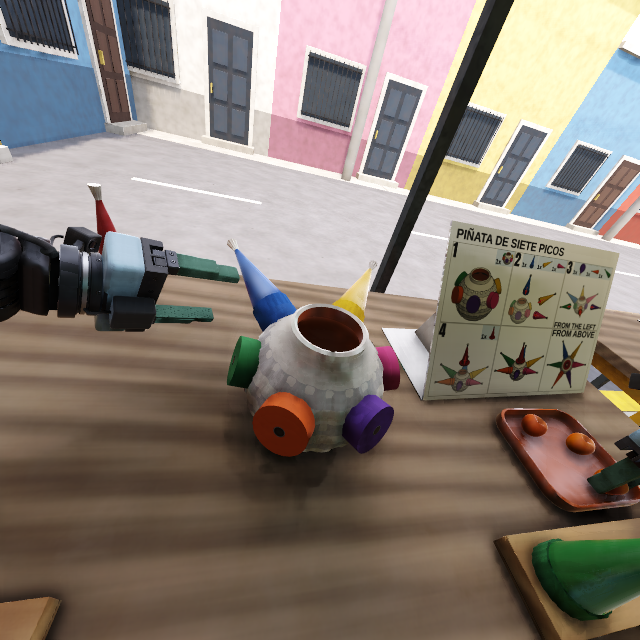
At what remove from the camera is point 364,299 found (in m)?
0.44

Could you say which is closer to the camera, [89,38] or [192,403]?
[192,403]

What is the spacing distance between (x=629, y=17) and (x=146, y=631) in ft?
38.80

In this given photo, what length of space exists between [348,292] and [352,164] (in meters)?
7.16

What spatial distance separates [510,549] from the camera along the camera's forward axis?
0.964ft

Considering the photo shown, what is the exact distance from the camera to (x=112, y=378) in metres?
0.37

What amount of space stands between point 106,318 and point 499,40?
965.0cm

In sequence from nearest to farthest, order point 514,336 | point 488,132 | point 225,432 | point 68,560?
1. point 68,560
2. point 225,432
3. point 514,336
4. point 488,132

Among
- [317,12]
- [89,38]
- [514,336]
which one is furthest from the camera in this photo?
[317,12]

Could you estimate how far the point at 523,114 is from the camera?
7.02m

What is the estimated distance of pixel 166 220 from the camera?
8.555 feet

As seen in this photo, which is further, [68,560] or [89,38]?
[89,38]

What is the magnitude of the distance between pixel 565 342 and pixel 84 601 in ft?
2.57

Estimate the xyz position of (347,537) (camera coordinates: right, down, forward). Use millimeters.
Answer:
(30, 237, 285)

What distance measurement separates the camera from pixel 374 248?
3.31 metres

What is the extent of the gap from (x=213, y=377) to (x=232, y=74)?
784.7cm

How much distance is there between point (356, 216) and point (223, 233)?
239.7 centimetres

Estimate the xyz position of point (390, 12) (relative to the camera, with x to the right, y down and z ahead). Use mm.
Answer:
(1328, -5793, 4941)

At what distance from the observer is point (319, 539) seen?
27.9cm

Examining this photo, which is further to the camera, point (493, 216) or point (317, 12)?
point (493, 216)

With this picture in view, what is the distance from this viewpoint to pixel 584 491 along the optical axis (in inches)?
15.28

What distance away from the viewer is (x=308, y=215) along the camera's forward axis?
12.320 feet

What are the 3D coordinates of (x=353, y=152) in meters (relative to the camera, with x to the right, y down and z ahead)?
(0.805, -4.027, 6.306)
